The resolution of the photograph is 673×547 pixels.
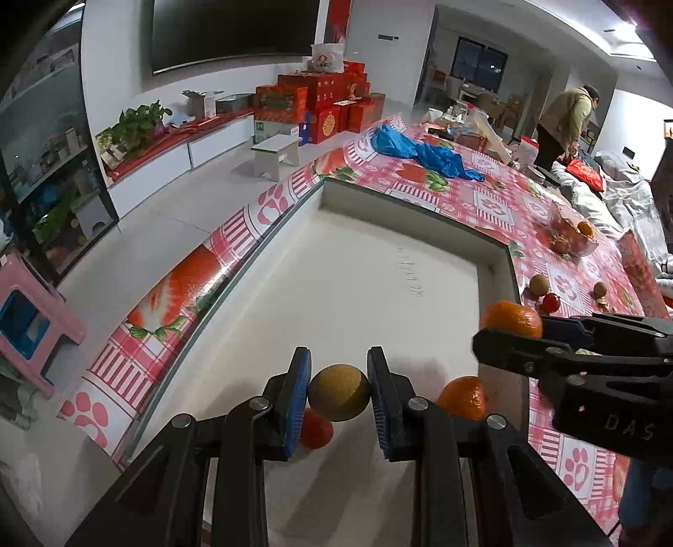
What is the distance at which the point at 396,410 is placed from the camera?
0.077m

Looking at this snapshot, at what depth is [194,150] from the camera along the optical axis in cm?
121.4

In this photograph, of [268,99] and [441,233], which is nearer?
[441,233]

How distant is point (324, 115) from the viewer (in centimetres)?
167.5

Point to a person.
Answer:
(562,124)

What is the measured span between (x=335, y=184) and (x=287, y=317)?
0.150 meters

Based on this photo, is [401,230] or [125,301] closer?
[401,230]

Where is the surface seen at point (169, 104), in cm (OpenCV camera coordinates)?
(-105.4, -113.8, 105.2)

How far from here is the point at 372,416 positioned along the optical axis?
14.6 cm

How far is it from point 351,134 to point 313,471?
243.1cm

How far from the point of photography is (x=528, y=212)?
383mm

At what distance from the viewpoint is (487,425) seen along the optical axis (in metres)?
0.063

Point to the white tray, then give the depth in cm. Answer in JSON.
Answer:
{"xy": [370, 286], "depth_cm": 21.2}

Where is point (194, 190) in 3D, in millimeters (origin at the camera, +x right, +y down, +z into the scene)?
(-801, -537, 1203)

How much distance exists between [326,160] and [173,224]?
3.535 feet

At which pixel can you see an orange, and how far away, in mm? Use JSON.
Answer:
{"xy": [463, 398], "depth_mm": 126}

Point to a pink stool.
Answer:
[25,320]

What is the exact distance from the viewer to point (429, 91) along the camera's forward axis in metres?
3.939

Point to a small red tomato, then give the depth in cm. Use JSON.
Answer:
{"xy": [316, 429], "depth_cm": 12.1}

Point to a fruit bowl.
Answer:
(570,236)

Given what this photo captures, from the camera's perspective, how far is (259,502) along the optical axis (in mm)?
42

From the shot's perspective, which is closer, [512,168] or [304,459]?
[304,459]

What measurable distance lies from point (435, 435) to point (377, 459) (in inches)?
3.47
